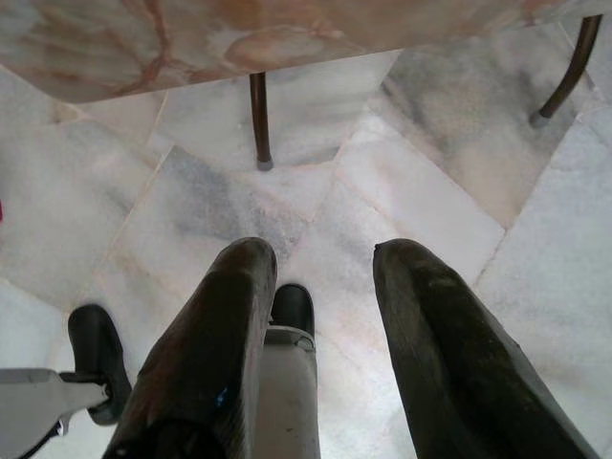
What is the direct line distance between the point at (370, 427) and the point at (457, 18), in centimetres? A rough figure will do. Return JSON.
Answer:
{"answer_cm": 58}
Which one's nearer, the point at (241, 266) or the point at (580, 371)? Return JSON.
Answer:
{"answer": "point at (241, 266)"}
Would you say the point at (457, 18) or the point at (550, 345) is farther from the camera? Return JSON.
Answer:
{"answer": "point at (550, 345)"}
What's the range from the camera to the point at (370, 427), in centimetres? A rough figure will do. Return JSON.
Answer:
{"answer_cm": 62}
